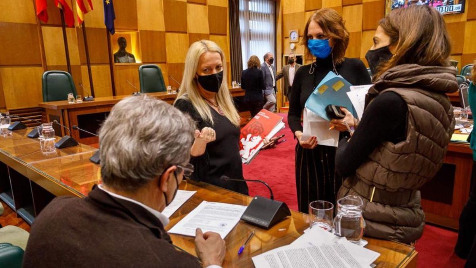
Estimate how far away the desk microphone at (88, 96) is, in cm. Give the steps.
Edges: (78, 84), (93, 100)
Actual size parallel to the image plane: about 30.6 cm
Apparent size = sqrt((93 - 78)^2 + (100 - 84)^2) = 22 px
Focal length: about 330 px
Depth = focal length * actual size / apparent size = 330 * 30.6 / 22 = 459.0 cm
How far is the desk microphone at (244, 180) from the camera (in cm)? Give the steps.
Edges: (222, 176), (274, 196)
Actual size parallel to the image plane: about 22.9 cm
Apparent size = sqrt((274 - 222)^2 + (196 - 176)^2) = 56 px
Depth = focal length * actual size / apparent size = 330 * 22.9 / 56 = 134.9 cm
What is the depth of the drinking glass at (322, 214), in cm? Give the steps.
Edges: (324, 200), (324, 229)
Actual size parallel to the image plane: about 9.9 cm
Apparent size = 229 - 200 = 29 px
Depth = focal length * actual size / apparent size = 330 * 9.9 / 29 = 112.7 cm
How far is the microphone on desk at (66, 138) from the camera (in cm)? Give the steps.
Edges: (56, 120), (56, 148)
Actual size parallel to the image plane: about 22.1 cm
Apparent size = 148 - 120 = 28 px
Depth = focal length * actual size / apparent size = 330 * 22.1 / 28 = 260.5 cm
